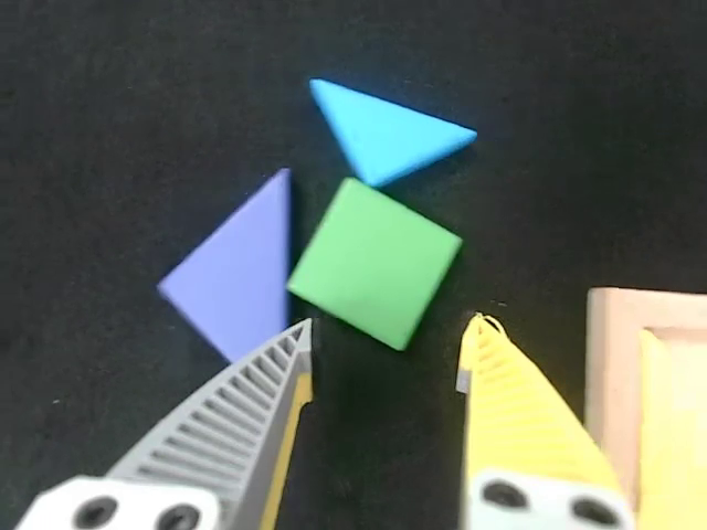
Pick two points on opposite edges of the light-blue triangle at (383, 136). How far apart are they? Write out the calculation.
Physical size ~ 2.3 cm
Edge pixels: (367, 183), (395, 103)
Apparent size = sqrt((395 - 367)**2 + (183 - 103)**2) = 85 px
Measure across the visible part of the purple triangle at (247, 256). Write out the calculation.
Physical size ~ 2.6 cm
Edge pixels: (220, 226), (288, 299)
Apparent size = sqrt((288 - 220)**2 + (299 - 226)**2) = 100 px
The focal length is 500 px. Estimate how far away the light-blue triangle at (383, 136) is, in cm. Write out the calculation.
Distance = focal length * physical size / apparent size = 500 * 2.3 / 85 = 13.5 cm
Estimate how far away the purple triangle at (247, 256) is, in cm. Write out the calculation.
Distance = focal length * physical size / apparent size = 500 * 2.6 / 100 = 13.0 cm
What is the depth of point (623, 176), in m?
0.14
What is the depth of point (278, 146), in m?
0.14
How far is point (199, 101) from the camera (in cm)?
14.5
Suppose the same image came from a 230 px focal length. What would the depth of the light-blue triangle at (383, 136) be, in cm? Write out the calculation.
Distance = focal length * physical size / apparent size = 230 * 2.3 / 85 = 6.2 cm
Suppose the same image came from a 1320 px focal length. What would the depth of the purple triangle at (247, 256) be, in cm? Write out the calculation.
Distance = focal length * physical size / apparent size = 1320 * 2.6 / 100 = 34.3 cm
